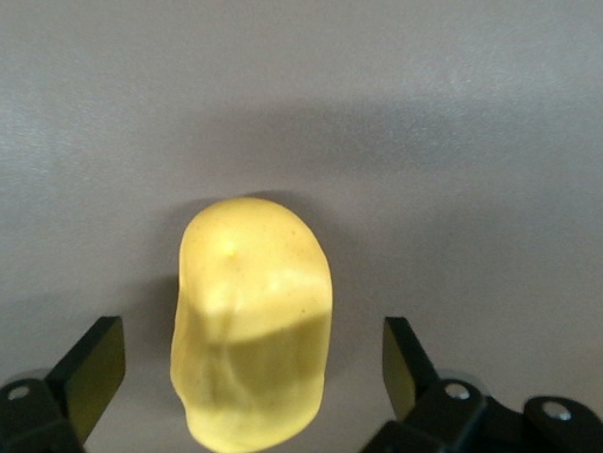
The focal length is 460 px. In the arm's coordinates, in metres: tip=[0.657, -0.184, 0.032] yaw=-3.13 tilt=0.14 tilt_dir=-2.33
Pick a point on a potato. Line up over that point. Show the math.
Potato: pixel (252, 322)
Spot straight below the gripper: (253, 348)
Offset right in the image ≈ -0.001 m
Offset up in the image ≈ 0.015 m
Image right, in the arm's axes = (cos(yaw), sin(yaw)) = (cos(-3.13), sin(-3.13)) = (-1.000, -0.012)
Image up, in the arm's axes = (-sin(yaw), cos(yaw)) = (0.012, -1.000)
Move = offset right · image right + offset up · image up = -0.001 · (-1.000, -0.012) + 0.015 · (0.012, -1.000) = (0.001, -0.015) m
Target = tip + move = (0.657, -0.184) + (0.001, -0.015) = (0.658, -0.199) m
Distance to move = √(0.001² + (-0.015)²) = 0.015 m
Lined up before moving (within 0.02 m)? 0.015 < 0.02, so yes
